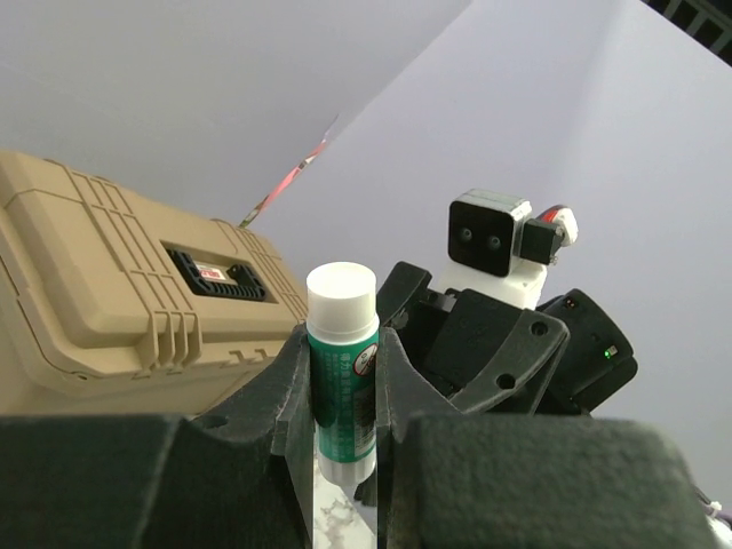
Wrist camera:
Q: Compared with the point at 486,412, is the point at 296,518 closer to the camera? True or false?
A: True.
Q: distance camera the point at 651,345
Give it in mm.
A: 701
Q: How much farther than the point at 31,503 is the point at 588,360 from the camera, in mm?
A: 249
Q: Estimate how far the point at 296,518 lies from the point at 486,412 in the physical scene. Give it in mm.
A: 143
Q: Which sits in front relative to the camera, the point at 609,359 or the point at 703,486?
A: point at 609,359
